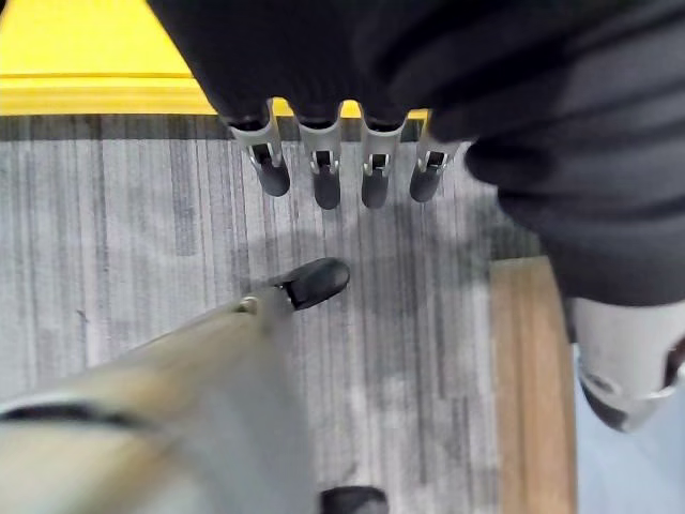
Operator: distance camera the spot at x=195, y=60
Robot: 71mm
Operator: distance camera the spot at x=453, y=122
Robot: 63mm
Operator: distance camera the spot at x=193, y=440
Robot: 109mm
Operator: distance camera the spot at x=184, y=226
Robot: 578mm
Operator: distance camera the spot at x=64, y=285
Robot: 564mm
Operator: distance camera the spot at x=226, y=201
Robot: 582mm
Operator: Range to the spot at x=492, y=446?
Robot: 619mm
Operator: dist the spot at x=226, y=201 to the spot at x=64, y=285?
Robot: 303mm
